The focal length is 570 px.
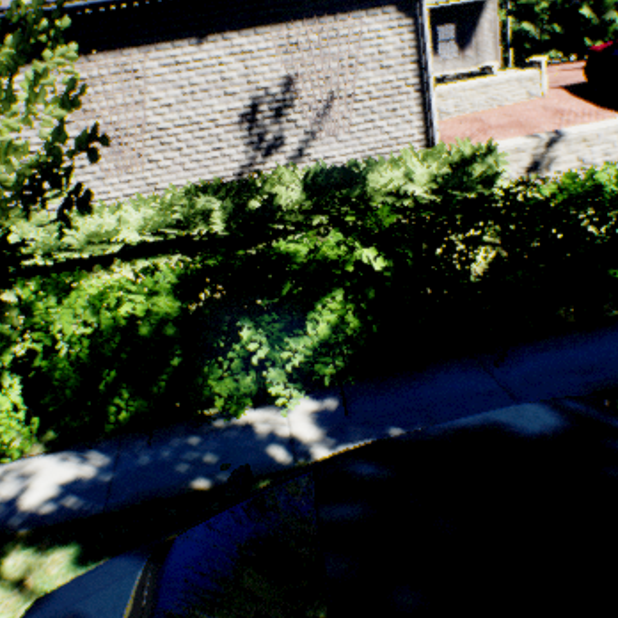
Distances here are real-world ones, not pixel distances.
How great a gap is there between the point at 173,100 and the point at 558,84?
1232cm

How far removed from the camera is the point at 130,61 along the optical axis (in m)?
8.20

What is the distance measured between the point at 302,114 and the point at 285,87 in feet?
1.68

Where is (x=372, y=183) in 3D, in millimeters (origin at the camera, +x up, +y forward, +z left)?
(1981, 8684, -988)

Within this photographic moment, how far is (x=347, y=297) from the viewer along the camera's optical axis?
6005 mm

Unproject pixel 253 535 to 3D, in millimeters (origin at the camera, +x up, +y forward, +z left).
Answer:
(-1097, 2997, 276)

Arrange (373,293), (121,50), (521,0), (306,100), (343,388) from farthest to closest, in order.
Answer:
1. (521,0)
2. (306,100)
3. (121,50)
4. (343,388)
5. (373,293)

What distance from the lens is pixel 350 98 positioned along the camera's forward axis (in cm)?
890

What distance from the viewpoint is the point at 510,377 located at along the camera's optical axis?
6177mm

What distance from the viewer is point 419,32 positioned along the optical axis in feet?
28.4

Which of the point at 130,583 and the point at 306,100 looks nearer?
the point at 130,583

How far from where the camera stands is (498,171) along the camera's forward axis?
889 centimetres

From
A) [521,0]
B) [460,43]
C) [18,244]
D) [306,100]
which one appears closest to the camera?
[18,244]

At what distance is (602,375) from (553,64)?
20.5 m

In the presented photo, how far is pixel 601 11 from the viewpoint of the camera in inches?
1049

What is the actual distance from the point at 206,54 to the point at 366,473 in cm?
740

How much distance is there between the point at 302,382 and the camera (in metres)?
6.87

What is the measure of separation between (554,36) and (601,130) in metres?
23.9

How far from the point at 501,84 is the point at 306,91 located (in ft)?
25.4

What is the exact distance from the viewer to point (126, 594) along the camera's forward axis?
318 centimetres

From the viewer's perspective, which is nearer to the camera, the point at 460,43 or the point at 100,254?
the point at 100,254

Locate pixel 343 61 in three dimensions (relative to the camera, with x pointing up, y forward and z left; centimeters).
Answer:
(399, 866, -56)

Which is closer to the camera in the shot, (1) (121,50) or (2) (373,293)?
(2) (373,293)
